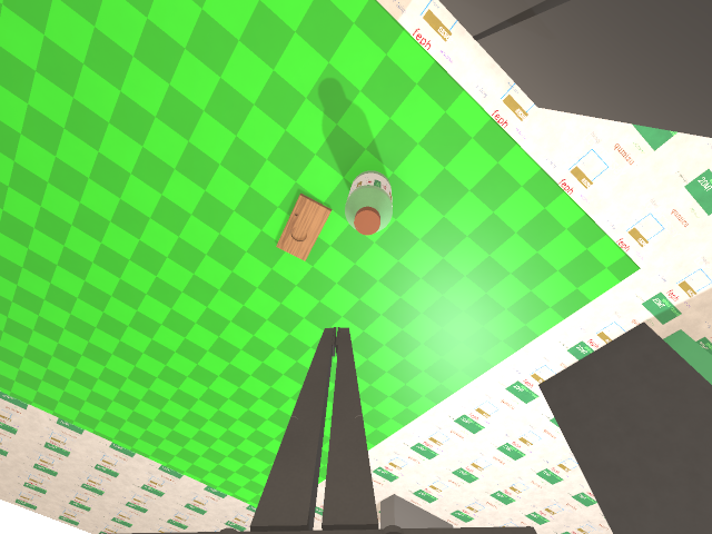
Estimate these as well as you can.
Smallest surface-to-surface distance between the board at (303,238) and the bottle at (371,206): 3.6 centimetres
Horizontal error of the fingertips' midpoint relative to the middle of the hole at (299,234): 13.9 centimetres
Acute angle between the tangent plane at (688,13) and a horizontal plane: 90°
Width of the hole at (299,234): 2.6 centimetres
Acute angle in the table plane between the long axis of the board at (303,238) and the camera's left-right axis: 62°
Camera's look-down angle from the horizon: 60°
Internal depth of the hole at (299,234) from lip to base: 0.5 centimetres
